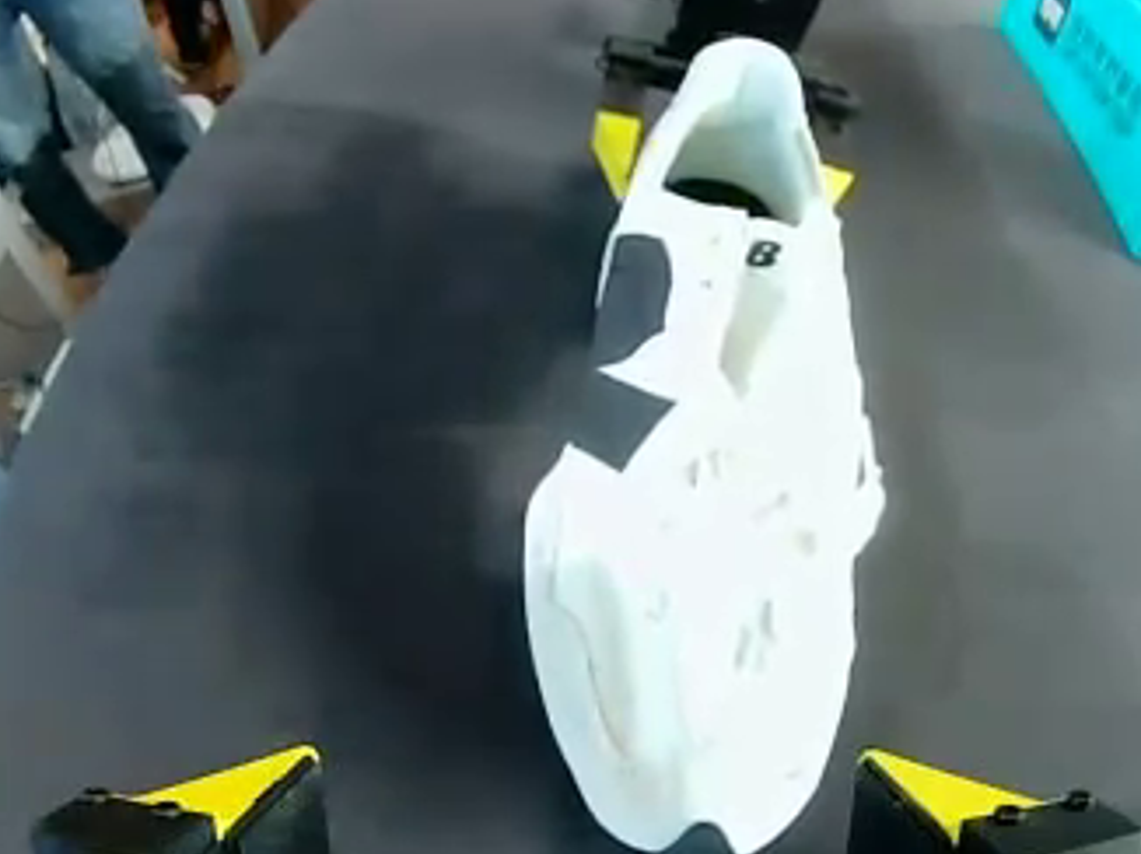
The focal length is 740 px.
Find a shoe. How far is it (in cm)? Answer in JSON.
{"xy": [698, 526], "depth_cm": 20.0}
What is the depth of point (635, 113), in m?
0.319
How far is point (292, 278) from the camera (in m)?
0.348
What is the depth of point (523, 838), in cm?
23.2
